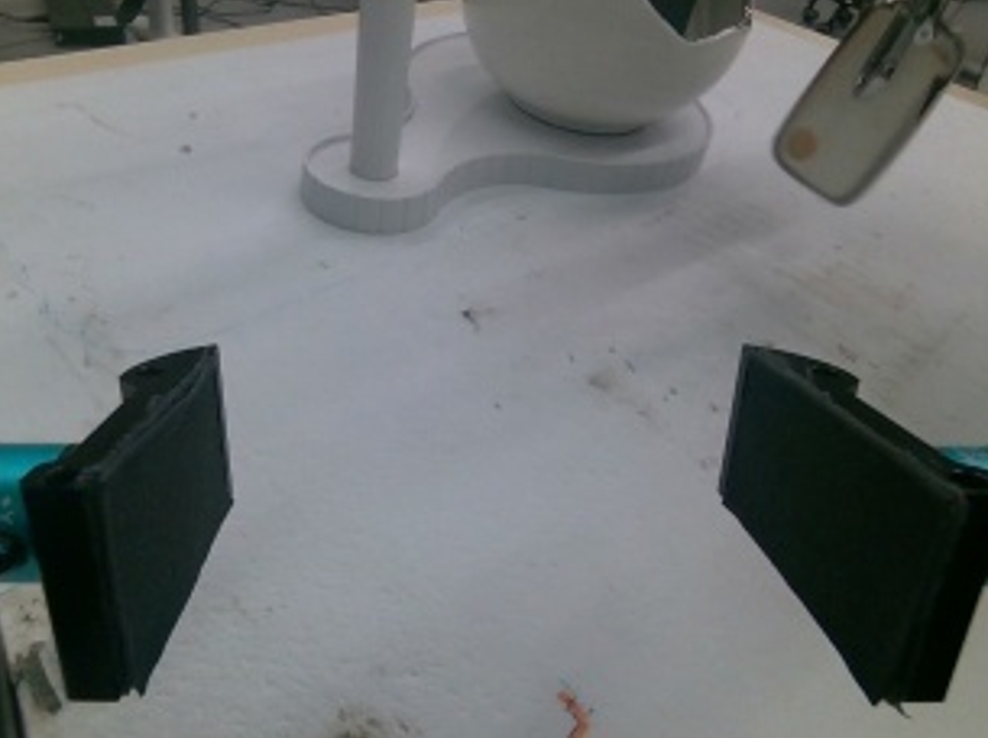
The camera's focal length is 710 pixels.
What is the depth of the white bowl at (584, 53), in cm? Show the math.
Actual span ≈ 11.0 cm
Edges: (484, 63), (730, 63)
Apparent span = 730 − 484 = 246 px
Depth = focal length × actual span ÷ apparent span = 710 × 11.0 ÷ 246 = 31.7 cm
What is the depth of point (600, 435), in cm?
22.0
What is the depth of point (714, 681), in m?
0.167
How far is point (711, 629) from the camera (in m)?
0.177
